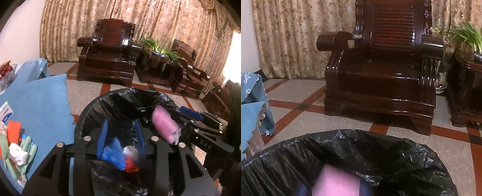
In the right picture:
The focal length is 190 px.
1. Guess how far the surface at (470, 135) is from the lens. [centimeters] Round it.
approx. 118 centimeters
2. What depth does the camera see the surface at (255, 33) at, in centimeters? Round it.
approx. 229 centimeters
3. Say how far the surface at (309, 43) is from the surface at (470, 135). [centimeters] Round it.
approx. 195 centimeters
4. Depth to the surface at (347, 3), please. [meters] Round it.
approx. 1.81 meters
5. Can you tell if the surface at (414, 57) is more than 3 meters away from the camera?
no
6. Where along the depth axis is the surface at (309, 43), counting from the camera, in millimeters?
approx. 2153 millimeters
